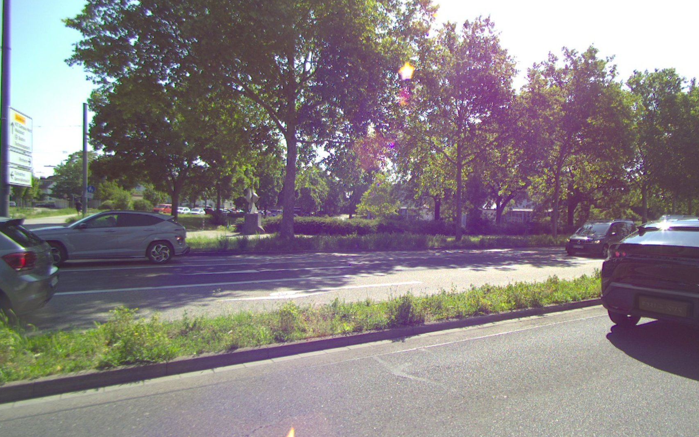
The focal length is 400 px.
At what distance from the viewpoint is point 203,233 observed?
1305 cm

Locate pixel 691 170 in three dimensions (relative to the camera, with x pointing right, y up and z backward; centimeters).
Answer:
(3796, 516, -4334)

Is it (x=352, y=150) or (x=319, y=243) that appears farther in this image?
(x=352, y=150)

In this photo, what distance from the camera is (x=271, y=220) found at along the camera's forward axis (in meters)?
31.1

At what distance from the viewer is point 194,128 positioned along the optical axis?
1985cm

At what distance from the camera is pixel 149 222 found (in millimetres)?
12321

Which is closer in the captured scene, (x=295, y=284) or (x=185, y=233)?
(x=295, y=284)

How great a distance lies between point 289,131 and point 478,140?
12.8m

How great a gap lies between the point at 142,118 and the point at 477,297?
31629mm

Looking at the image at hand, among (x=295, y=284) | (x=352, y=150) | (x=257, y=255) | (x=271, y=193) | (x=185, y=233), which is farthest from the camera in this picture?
(x=271, y=193)

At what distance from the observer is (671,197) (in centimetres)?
5159

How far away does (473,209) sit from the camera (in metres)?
37.9

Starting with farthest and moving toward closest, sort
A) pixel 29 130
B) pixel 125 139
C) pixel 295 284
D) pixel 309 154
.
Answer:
pixel 125 139, pixel 309 154, pixel 29 130, pixel 295 284

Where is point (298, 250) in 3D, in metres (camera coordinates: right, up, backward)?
(-2.09, -1.30, -16.69)

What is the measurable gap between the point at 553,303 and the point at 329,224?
2432cm

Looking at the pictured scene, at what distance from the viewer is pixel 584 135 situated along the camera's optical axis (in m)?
28.0

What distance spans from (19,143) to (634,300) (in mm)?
19476

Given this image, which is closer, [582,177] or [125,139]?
[125,139]

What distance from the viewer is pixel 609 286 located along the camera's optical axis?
191 inches

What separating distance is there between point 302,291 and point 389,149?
2100 centimetres

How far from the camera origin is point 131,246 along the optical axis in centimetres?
1199

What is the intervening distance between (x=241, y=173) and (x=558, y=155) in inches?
1060

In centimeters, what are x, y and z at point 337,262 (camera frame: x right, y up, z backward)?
(-39, -134, -1277)
